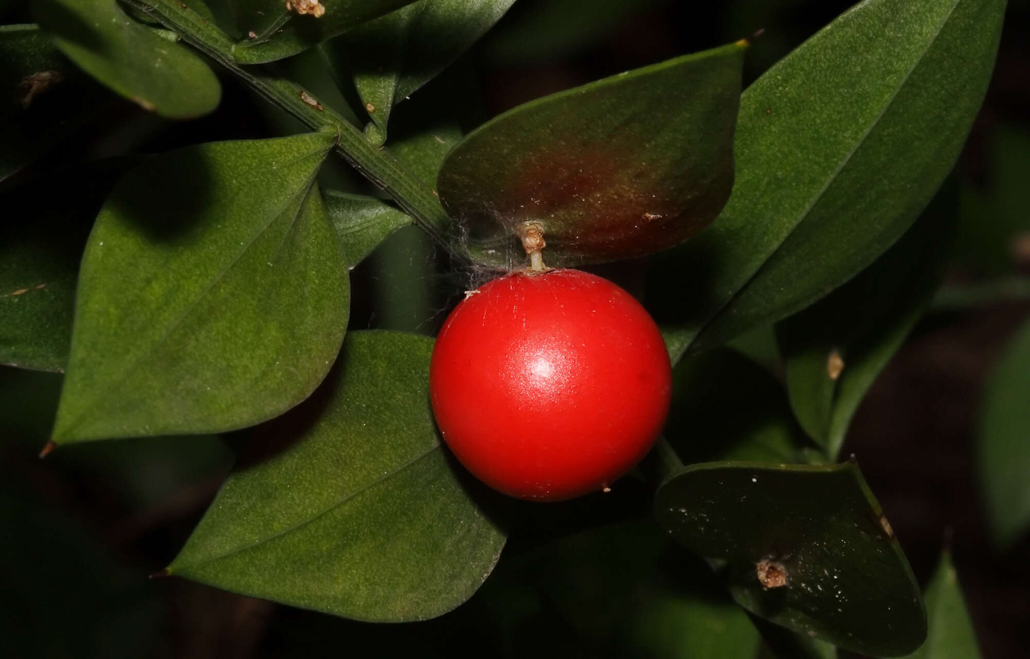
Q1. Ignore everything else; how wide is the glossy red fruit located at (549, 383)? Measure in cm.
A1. 1.1 cm

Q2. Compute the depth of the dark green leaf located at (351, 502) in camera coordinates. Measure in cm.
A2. 8.2 cm

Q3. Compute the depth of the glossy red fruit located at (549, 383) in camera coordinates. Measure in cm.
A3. 7.6 cm

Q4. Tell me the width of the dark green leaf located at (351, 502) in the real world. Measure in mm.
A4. 13 mm

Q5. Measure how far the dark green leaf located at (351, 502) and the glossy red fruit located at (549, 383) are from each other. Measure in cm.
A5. 1.3 cm

